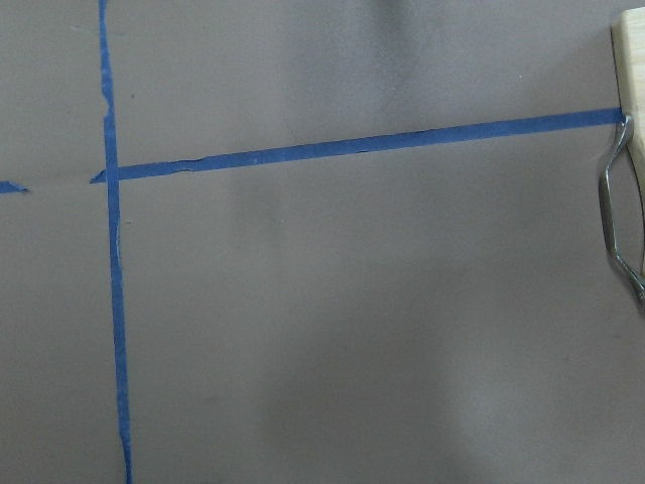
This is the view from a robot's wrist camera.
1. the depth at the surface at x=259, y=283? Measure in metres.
roughly 0.333 m
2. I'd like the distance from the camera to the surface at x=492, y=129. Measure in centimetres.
roughly 30.8 cm
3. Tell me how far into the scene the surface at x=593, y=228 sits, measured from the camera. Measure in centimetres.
roughly 29.6 cm
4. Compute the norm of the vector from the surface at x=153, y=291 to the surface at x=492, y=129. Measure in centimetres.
roughly 26.6 cm
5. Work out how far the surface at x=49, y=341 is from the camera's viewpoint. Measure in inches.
roughly 14.2 in
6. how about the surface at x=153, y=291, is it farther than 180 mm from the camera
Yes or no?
yes
